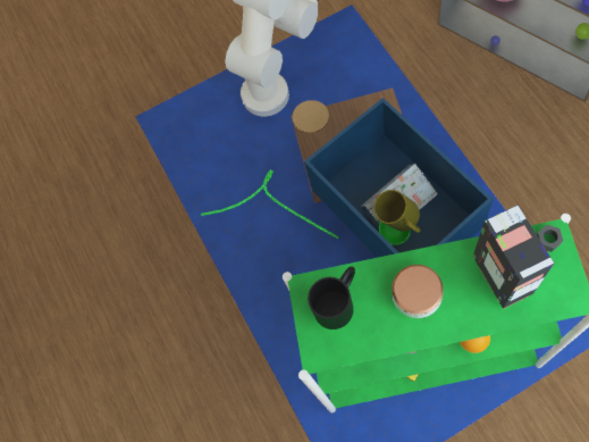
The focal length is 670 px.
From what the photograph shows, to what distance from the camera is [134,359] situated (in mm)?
2527

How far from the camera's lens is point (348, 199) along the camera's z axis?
5.756 ft

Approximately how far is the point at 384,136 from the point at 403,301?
81.1 centimetres

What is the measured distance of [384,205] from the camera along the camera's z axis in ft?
5.230

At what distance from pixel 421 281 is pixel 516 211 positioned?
204mm

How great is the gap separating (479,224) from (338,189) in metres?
0.382

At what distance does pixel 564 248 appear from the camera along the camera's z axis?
1.113 metres

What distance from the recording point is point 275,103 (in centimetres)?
186.0

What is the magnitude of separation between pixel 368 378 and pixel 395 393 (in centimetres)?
25.8

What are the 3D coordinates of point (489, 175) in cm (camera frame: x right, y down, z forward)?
(77.2, -18.0, 259.3)

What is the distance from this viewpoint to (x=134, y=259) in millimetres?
2677

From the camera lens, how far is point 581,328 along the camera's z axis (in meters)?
1.152

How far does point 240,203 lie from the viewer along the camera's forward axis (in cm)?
179.4

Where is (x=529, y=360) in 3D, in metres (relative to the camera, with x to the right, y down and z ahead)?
(0.553, 0.330, 1.534)

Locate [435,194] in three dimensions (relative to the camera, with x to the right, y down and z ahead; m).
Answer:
(0.359, -0.067, 1.683)

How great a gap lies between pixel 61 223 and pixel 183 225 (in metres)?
0.494

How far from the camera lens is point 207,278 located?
260.4cm

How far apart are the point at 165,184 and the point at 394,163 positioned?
50.34 inches
